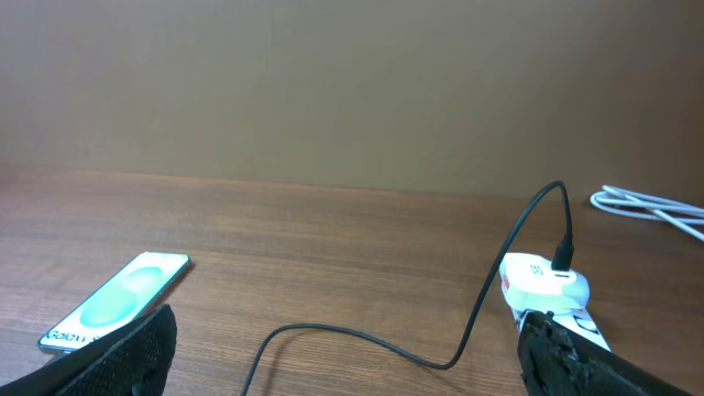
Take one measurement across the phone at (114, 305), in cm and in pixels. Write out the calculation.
Physical span ≈ 14.2 cm
Edge pixels: (62, 350), (174, 254)
Apparent span = √((174 - 62)² + (350 - 254)²) = 148 px
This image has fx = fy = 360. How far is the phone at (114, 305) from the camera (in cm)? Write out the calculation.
Depth = focal length · physical span / apparent span = 360 · 14.2 / 148 = 34.5 cm
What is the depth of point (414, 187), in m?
0.636
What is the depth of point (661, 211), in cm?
53.7
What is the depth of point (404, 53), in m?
0.543
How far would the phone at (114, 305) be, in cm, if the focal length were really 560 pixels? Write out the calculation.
Depth = focal length · physical span / apparent span = 560 · 14.2 / 148 = 53.7 cm
